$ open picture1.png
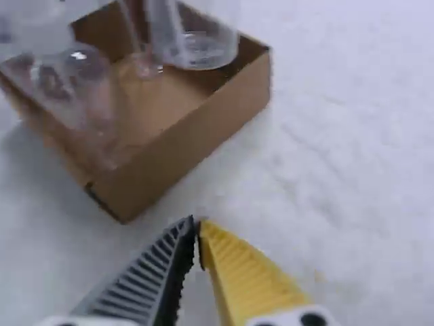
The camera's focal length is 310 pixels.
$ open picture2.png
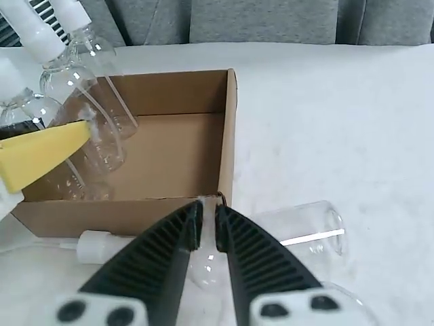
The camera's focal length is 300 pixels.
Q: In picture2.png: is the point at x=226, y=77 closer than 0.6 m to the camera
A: yes
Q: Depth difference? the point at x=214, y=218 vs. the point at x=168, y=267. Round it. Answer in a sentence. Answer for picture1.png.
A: My estimate is 0.12 m.
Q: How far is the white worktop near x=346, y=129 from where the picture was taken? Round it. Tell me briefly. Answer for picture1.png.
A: Depth: 0.24 m.
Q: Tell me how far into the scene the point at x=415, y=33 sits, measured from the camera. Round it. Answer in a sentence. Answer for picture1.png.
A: It's roughly 0.29 m from the lens.
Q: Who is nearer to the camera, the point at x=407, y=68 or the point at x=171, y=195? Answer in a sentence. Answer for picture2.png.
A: The point at x=171, y=195 is closer to the camera.
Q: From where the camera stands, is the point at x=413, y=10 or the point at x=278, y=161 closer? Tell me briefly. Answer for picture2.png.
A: The point at x=278, y=161, by the look of it.
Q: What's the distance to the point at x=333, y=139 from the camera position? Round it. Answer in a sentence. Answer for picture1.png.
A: I'd estimate 0.24 m.
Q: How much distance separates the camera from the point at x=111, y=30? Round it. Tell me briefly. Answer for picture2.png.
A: Maybe 0.51 m.
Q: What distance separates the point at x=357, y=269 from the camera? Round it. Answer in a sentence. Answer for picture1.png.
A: It's about 0.18 m away.
